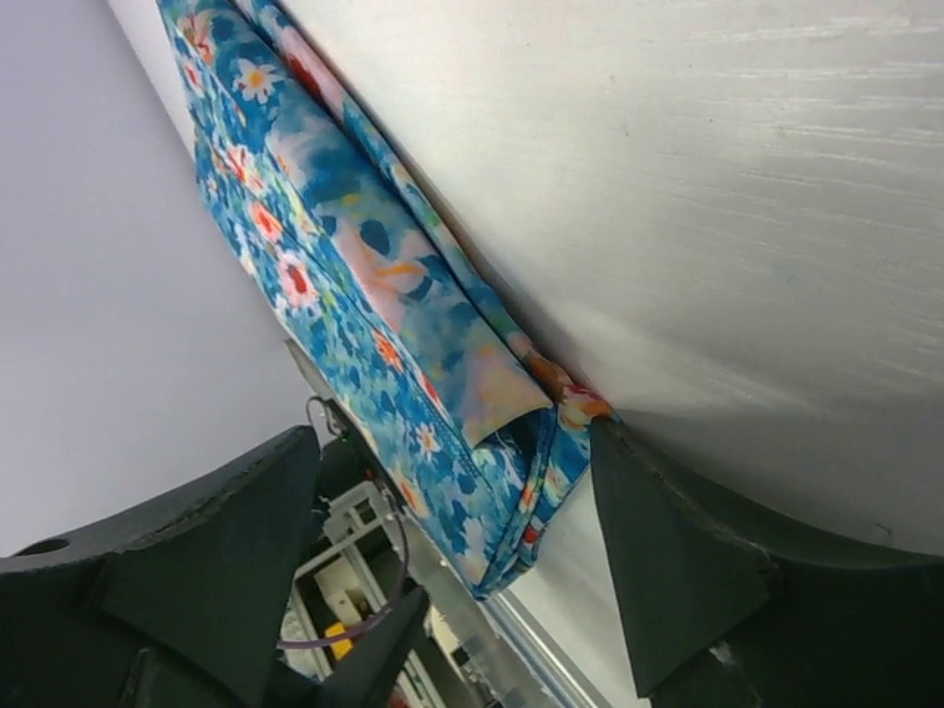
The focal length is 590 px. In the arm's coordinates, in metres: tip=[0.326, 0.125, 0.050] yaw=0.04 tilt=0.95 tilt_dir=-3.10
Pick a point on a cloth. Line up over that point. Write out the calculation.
Cloth: at (477, 424)
Spot straight below the gripper: (467, 425)
Error right in the image ≈ 0.002 m
Error up in the image ≈ 0.003 m
Image right, in the arm's axes = (cos(yaw), sin(yaw)) = (cos(0.04), sin(0.04)) = (0.999, 0.040)
Image up, in the arm's axes = (-sin(yaw), cos(yaw)) = (-0.040, 0.999)
Move = error right × image right + error up × image up = 0.002 × (0.999, 0.040) + 0.003 × (-0.040, 0.999) = (0.002, 0.003) m
Goal = tip + move = (0.326, 0.125) + (0.002, 0.003) = (0.328, 0.128) m
Length of the move = √(0.002² + 0.003²) = 0.004 m
Lined up already (within 0.02 m)? 0.004 < 0.02, so yes
